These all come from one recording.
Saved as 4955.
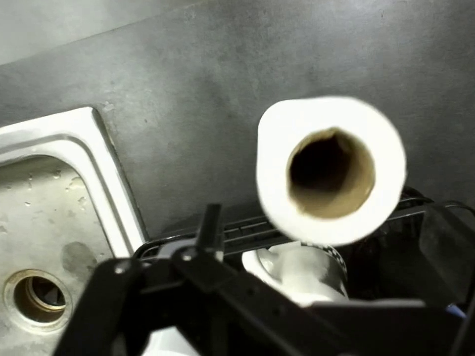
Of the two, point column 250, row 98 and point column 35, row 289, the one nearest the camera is point column 250, row 98.
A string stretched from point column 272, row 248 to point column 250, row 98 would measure 14.6 centimetres.
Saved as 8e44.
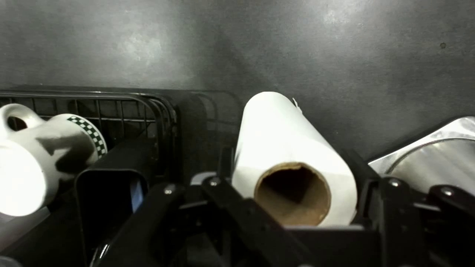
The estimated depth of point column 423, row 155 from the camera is 30.3 centimetres.
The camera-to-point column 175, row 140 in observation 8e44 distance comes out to 31.7 centimetres.
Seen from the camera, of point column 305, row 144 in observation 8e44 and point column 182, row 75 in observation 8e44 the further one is point column 182, row 75 in observation 8e44.
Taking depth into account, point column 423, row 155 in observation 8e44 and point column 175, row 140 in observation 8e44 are 28.0 centimetres apart.
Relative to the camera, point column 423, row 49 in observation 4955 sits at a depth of 32.6 centimetres.
